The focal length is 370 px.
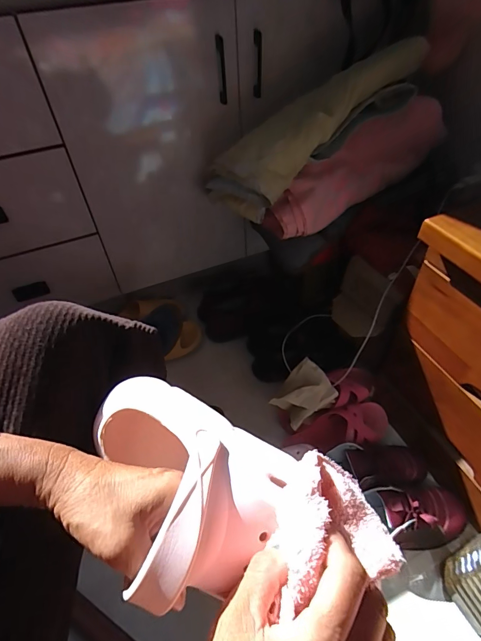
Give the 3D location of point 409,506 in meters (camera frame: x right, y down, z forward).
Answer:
(0.292, 0.322, 0.642)

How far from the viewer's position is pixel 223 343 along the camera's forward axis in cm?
102.5

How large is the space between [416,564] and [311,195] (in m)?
0.72

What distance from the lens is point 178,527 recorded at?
0.734 ft

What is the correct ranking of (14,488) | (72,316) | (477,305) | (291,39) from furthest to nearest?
1. (291,39)
2. (477,305)
3. (72,316)
4. (14,488)

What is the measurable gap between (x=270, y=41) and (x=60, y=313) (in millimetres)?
668

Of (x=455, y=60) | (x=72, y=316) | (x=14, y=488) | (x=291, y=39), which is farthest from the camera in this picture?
(x=455, y=60)

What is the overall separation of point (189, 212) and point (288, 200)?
0.898 ft

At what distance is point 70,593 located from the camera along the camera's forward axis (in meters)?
0.28

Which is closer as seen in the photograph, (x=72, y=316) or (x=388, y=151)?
(x=72, y=316)

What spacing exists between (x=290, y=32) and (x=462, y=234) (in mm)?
505

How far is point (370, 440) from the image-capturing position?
2.570ft

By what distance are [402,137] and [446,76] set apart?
208 mm

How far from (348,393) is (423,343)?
24.2 centimetres

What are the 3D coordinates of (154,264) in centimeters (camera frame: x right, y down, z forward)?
(-23.8, -15.5, 102.5)

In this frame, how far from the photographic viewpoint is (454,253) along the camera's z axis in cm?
48.8

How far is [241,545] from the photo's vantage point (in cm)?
25.0

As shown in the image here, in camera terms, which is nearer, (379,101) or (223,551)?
(223,551)

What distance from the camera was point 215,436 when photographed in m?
0.29

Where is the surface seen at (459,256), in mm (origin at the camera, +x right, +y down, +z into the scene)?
(285, -83, 482)

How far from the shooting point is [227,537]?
246 mm

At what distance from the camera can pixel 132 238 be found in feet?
3.12
